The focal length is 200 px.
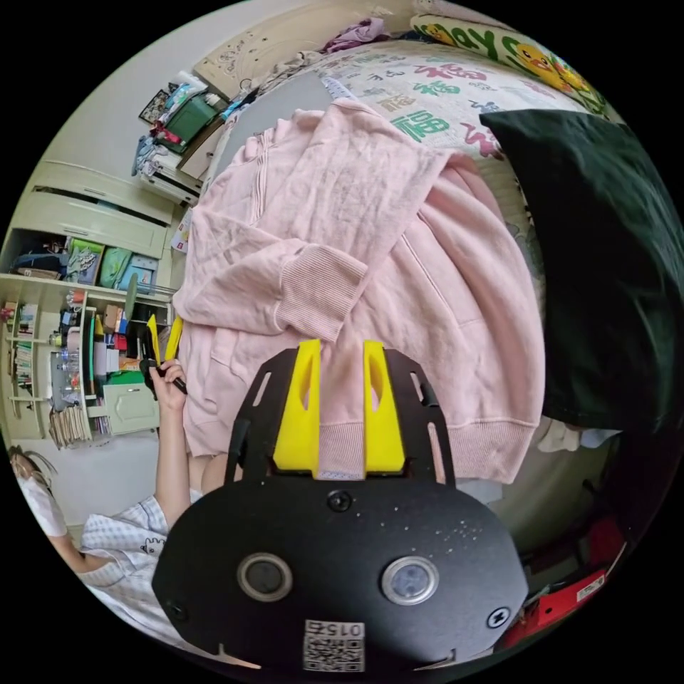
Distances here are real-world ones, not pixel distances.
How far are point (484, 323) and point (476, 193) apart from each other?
166mm

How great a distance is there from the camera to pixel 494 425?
0.522 feet

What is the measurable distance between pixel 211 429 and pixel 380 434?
37.6cm

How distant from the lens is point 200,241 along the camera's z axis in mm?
389

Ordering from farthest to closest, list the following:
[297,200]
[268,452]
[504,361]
1. [297,200]
2. [504,361]
3. [268,452]

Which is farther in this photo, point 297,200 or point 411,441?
point 297,200

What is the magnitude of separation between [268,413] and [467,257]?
0.711 ft

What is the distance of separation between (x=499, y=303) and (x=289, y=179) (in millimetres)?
367

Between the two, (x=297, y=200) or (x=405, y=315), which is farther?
(x=297, y=200)

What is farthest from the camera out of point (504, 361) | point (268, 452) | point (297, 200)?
point (297, 200)

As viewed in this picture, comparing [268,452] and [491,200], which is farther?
[491,200]

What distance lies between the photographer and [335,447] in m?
0.22

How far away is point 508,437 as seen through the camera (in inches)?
5.96

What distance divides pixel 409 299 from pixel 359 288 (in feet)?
0.17

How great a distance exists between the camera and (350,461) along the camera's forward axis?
213 mm

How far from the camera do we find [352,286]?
0.19m

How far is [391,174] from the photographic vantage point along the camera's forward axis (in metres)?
0.19

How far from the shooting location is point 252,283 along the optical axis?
0.23 metres

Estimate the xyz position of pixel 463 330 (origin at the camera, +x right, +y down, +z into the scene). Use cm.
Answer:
(11.8, -1.4, 16.9)

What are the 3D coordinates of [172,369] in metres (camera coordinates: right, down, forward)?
(-0.387, 0.057, 0.356)

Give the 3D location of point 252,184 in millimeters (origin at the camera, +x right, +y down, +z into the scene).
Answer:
(-192, -349, 324)

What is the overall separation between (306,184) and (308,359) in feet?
1.01

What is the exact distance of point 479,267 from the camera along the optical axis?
0.16 metres
